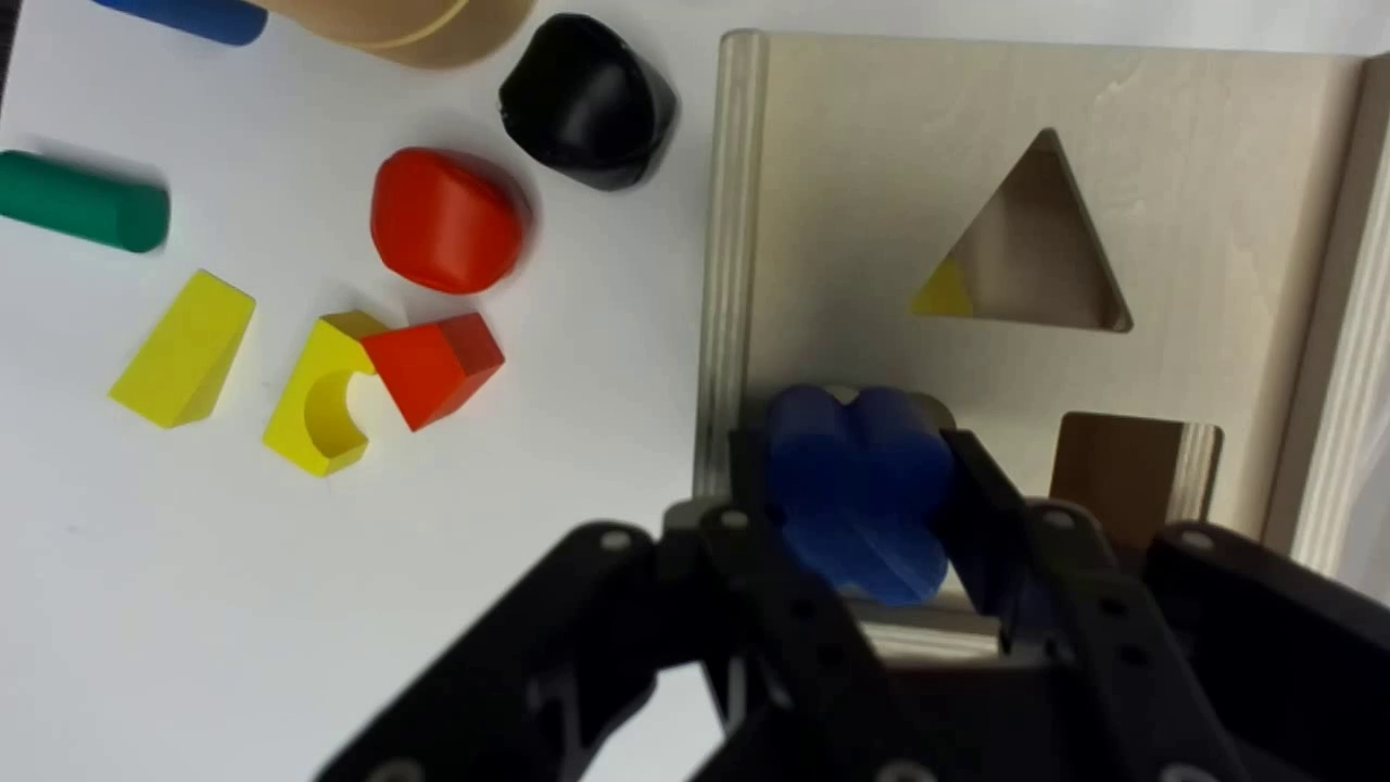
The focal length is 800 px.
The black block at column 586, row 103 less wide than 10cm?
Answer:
Yes
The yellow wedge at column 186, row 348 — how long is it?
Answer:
6.5cm
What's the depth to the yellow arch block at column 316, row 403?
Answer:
32.7cm
